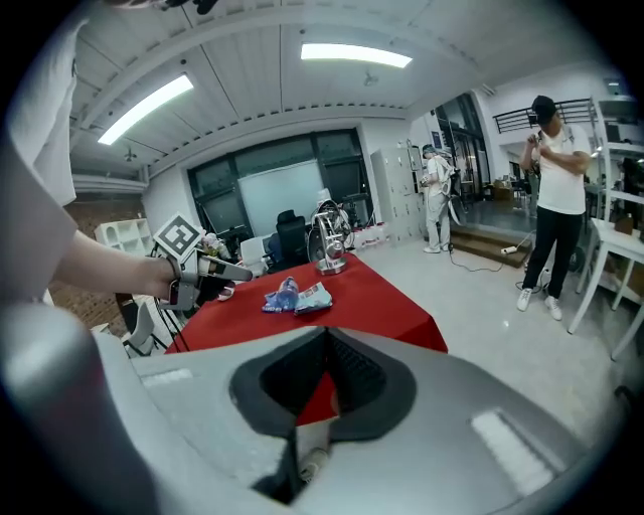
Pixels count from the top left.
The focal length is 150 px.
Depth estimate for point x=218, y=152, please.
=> approximately 2.17 meters
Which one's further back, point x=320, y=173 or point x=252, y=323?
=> point x=320, y=173
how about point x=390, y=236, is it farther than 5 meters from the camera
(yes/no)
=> no
